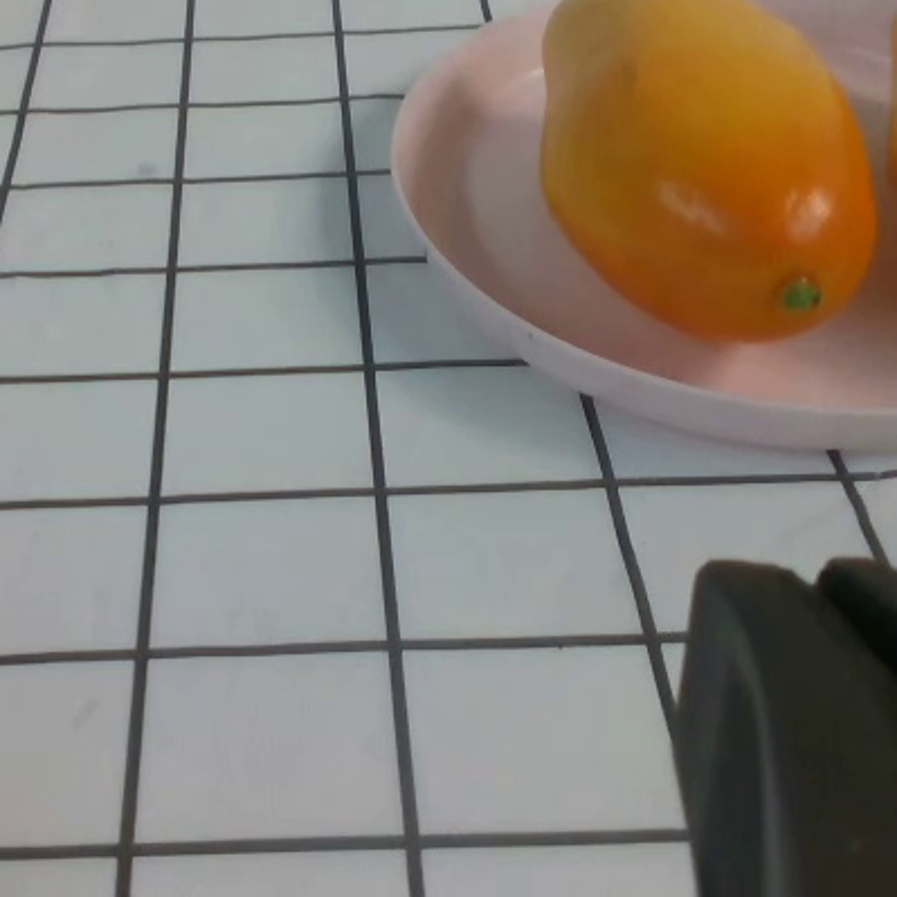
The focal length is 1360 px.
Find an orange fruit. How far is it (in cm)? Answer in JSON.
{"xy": [709, 145], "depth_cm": 28.4}
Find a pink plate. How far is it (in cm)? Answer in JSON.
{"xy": [461, 198], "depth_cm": 36.2}
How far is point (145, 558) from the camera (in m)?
0.282
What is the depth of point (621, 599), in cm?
26.9
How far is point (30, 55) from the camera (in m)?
0.440
